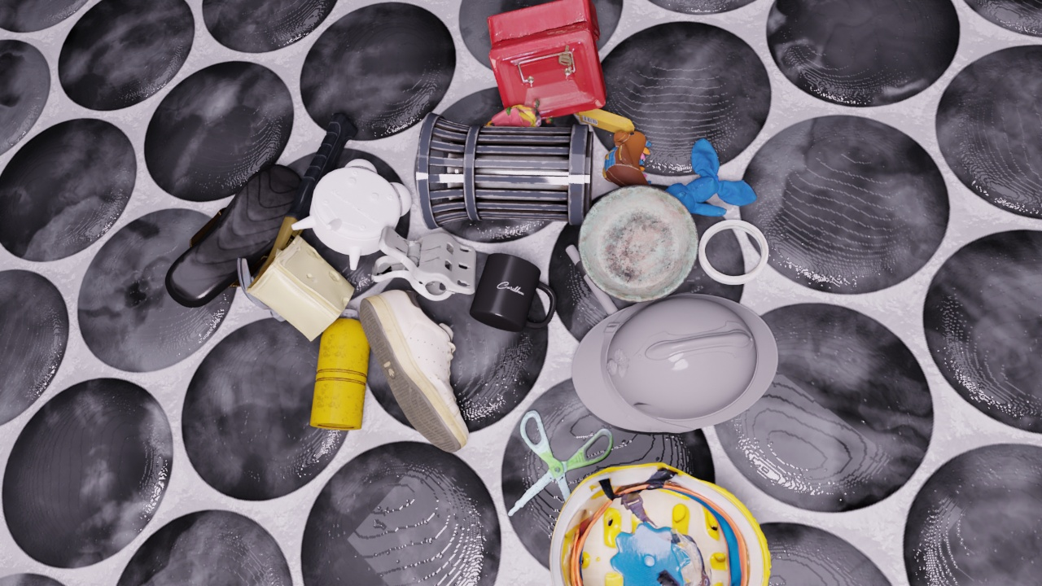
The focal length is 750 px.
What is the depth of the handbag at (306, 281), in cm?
104.8
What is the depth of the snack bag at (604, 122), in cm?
112.6
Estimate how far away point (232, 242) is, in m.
1.104
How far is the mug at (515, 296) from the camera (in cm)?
103.7
